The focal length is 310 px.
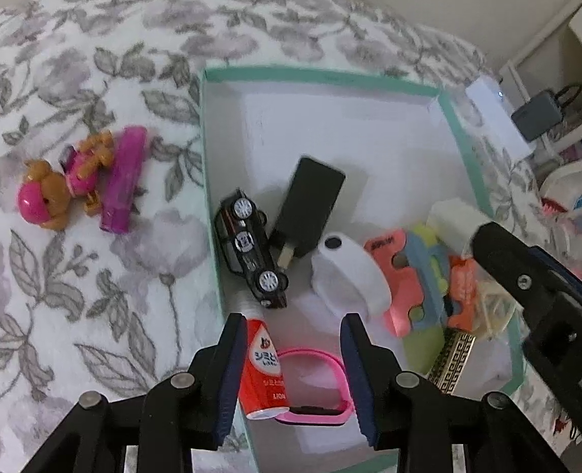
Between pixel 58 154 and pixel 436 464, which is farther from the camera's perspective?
pixel 58 154

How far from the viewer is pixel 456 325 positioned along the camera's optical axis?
198 mm

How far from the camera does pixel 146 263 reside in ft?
0.61

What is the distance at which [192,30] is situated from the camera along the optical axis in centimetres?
24.7

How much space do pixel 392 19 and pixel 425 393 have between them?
443 mm

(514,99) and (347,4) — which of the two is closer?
(347,4)

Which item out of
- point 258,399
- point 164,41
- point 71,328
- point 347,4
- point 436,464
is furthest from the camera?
point 347,4

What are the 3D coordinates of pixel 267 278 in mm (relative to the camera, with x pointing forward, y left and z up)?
(165, 12, -23)

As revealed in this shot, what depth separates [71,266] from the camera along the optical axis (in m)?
0.17

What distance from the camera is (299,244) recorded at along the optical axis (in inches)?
6.91

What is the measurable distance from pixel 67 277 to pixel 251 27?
28.1cm

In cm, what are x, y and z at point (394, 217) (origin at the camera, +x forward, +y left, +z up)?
(23.4, -8.0, 1.5)

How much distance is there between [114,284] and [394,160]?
236 mm

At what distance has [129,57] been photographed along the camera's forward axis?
223mm

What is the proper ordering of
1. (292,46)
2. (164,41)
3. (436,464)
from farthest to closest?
(292,46) > (164,41) > (436,464)

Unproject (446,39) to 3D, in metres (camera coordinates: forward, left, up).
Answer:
(0.359, -0.234, 0.298)

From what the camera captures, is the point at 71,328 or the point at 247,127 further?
the point at 247,127

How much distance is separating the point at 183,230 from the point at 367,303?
12.4 cm

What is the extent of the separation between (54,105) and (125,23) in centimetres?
12.0

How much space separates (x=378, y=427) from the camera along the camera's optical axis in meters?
0.06

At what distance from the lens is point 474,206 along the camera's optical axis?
0.823 feet

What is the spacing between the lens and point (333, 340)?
197mm

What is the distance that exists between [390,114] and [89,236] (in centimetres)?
27.0
